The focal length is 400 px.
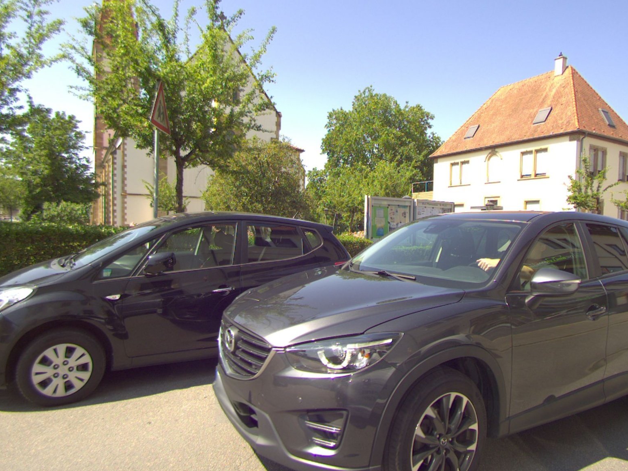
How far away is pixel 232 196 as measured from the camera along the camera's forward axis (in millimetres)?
16838

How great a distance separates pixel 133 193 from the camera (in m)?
34.0

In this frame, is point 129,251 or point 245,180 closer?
point 129,251

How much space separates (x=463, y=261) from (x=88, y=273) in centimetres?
364

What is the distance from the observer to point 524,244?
4994 mm

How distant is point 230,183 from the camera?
16.3 metres

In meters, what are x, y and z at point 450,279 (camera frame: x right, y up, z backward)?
(0.98, -0.30, -2.90)

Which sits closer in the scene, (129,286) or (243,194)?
(129,286)

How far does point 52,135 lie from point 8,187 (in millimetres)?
9360

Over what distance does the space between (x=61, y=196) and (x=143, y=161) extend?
881 cm

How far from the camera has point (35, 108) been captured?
5.92m

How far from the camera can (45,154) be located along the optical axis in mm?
33767

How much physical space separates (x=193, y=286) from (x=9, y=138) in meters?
43.4

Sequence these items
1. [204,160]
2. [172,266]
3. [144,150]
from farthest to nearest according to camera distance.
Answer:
[204,160] > [144,150] > [172,266]

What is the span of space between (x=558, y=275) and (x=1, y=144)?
45266 mm

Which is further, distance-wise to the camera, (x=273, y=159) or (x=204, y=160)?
(x=273, y=159)

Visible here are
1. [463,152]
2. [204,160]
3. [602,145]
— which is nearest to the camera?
[204,160]

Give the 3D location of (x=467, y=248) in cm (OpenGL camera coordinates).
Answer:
(165, -14, -434)

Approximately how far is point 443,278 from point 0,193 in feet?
109

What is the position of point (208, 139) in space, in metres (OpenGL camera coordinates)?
(-2.13, 1.85, -7.95)

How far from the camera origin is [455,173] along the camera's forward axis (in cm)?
3453

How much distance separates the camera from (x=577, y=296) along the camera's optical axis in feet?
8.99

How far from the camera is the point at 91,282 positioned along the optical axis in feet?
10.9
